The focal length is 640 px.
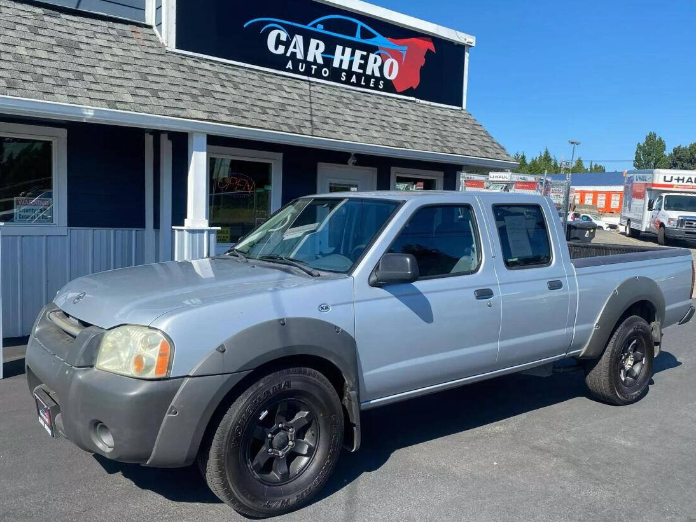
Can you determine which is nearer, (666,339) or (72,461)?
(72,461)

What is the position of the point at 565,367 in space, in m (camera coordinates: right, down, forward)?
(1.95, 0.95, 5.74)

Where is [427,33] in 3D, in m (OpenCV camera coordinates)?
(1.37, -3.96, 11.10)

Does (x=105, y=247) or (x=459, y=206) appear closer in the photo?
(x=459, y=206)

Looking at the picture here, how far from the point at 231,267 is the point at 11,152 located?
492 cm

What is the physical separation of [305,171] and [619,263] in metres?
5.46

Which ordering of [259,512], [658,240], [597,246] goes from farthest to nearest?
[658,240]
[597,246]
[259,512]

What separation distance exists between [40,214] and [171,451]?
5.75 m

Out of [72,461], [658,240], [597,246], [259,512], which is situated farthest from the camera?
[658,240]

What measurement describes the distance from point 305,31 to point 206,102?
2.66m

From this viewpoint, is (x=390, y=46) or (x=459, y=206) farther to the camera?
(x=390, y=46)

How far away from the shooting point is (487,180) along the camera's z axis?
36.6m

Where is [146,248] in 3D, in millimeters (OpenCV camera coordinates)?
(-2786, -167, 8766)

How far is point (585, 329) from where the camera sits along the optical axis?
5473 millimetres

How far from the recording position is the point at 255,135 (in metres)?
7.92

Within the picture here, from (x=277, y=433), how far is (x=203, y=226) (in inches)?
172

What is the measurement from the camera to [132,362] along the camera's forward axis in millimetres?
3260

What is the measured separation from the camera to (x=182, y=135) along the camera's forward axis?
864cm

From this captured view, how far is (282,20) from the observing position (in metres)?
9.32

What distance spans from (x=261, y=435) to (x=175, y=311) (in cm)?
87

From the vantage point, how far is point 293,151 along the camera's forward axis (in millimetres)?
9835

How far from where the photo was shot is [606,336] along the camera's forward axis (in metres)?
5.62

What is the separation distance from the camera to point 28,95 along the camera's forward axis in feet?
20.3
